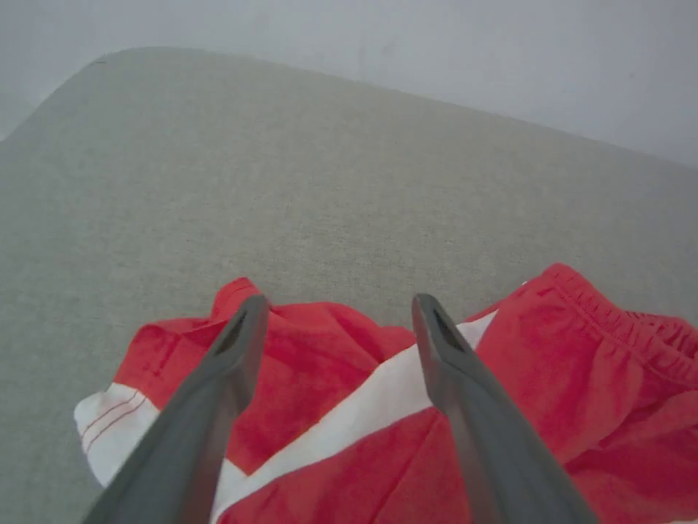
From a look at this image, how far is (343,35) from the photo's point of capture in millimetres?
488

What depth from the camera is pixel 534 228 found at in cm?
27.0

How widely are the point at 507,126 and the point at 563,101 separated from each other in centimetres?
24.0

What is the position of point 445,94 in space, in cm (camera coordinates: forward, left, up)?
(54.4, -15.0, 25.9)

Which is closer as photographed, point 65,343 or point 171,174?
point 65,343

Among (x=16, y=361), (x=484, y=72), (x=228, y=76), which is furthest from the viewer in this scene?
(x=484, y=72)

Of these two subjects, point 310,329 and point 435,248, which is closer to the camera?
point 310,329

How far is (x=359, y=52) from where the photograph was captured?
50.4 cm

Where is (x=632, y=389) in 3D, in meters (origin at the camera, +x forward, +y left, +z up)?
(0.169, -0.138, -0.062)

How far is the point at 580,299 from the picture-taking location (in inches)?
7.63

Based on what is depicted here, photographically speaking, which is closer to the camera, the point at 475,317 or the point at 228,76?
the point at 475,317

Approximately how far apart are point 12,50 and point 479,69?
72.5 centimetres

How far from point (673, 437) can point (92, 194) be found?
1.173 feet

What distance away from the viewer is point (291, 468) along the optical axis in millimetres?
146

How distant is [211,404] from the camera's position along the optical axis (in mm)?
70

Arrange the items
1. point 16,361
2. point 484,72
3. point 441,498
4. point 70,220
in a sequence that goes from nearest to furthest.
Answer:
point 441,498, point 16,361, point 70,220, point 484,72

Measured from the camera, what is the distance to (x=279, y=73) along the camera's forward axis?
0.373 m

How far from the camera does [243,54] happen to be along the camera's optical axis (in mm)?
520

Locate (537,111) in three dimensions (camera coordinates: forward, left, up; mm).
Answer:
(556, -301, 240)

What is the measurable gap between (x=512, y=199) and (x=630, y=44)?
0.395 meters

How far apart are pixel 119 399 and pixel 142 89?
0.293 meters

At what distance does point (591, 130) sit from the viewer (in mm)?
572

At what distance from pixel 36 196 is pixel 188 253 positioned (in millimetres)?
115
